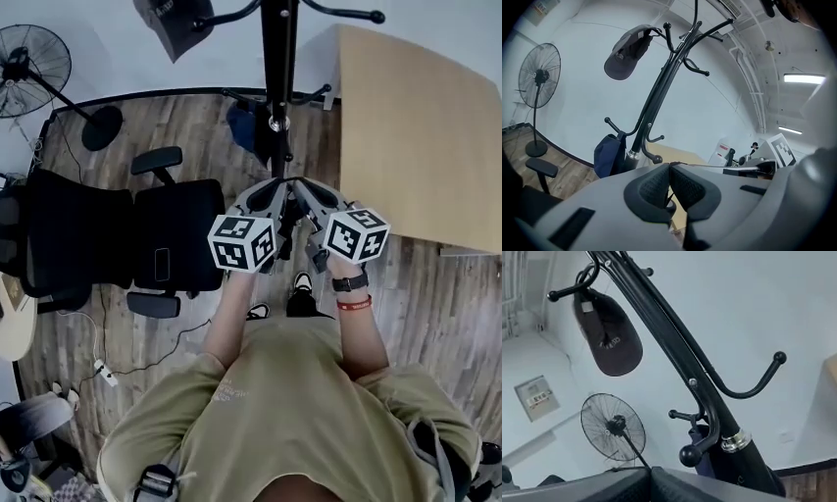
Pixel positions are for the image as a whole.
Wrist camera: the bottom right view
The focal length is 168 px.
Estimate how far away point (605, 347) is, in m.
0.477
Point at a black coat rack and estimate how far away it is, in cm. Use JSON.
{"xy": [656, 320], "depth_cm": 26.2}
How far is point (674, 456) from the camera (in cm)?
181.0
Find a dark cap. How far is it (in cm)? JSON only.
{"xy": [604, 339], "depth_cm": 48.2}
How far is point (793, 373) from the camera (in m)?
0.795
